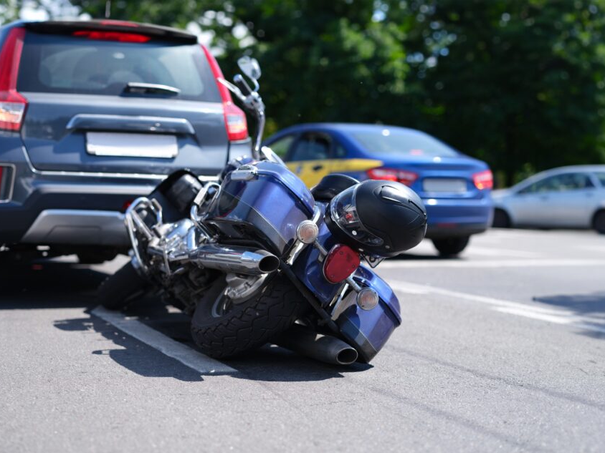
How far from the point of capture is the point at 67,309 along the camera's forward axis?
6527 millimetres

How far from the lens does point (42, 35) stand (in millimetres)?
6729

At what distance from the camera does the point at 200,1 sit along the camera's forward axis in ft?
118

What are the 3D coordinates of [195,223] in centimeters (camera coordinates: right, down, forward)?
(-60, -2, 539)

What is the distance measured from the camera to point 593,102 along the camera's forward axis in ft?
97.0

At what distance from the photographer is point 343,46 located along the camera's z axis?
3133 cm

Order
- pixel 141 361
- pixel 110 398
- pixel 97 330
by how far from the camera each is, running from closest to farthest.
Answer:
pixel 110 398 → pixel 141 361 → pixel 97 330

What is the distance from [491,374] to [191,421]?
172cm

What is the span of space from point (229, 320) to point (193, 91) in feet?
8.81

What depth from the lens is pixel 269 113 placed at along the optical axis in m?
35.1

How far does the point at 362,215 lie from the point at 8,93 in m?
3.13

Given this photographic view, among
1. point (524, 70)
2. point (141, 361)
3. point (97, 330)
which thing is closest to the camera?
point (141, 361)

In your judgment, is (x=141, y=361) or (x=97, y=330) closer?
(x=141, y=361)

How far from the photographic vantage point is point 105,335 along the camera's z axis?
5550 millimetres

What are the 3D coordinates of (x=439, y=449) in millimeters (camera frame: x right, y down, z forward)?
(486, 792, 3421)

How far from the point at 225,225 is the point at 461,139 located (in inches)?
1121

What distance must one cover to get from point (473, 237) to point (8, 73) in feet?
34.4

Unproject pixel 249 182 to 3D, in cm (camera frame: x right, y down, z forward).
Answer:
(-26, -22, 474)

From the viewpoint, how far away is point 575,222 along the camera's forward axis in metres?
20.4

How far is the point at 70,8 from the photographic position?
1442 inches

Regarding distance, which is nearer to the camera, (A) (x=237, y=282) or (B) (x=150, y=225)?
(A) (x=237, y=282)

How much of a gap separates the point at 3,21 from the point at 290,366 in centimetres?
3105

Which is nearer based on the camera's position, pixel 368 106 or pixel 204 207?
pixel 204 207
